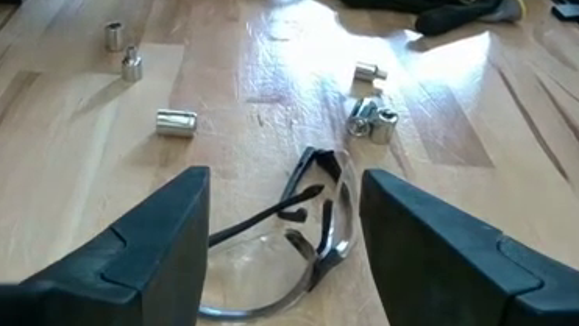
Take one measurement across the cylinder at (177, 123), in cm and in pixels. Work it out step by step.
Actual size ≈ 2.7 cm
Opposite edges: (157, 121), (196, 125)
Apparent size = √((196 − 157)² + (125 − 121)²) = 39 px
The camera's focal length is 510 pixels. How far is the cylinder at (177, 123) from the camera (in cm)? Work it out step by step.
Distance = focal length × actual size / apparent size = 510 × 2.7 / 39 = 35.3 cm
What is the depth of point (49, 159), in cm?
32.2
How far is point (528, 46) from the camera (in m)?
0.483
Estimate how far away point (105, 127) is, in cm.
35.0
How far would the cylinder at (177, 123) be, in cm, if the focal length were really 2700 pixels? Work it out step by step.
Distance = focal length × actual size / apparent size = 2700 × 2.7 / 39 = 186.9 cm
